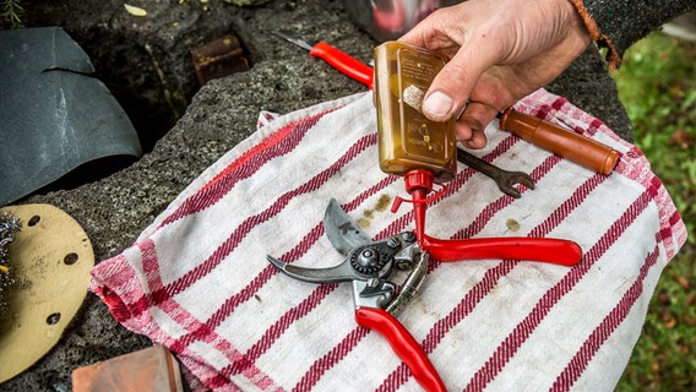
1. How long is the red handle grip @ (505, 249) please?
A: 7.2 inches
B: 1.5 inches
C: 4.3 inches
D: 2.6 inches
C: 4.3 inches
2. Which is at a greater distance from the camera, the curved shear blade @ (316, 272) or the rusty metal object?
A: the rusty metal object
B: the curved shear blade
A: the rusty metal object
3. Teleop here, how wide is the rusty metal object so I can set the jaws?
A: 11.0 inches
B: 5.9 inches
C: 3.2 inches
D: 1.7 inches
D: 1.7 inches
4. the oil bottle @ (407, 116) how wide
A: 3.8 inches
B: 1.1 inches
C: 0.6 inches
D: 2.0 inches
D: 2.0 inches
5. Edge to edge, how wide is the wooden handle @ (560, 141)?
0.8 inches
